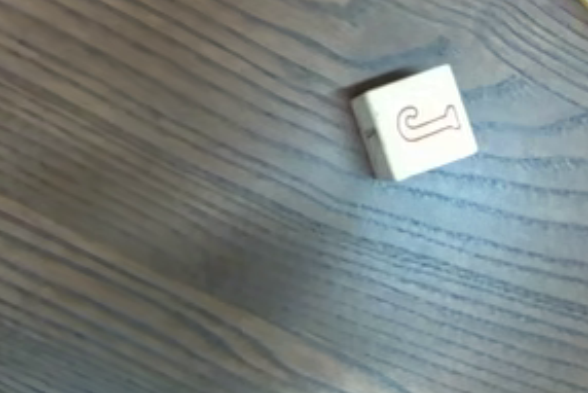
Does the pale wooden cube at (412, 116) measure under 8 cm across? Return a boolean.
true
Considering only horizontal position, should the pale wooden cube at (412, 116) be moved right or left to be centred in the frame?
left
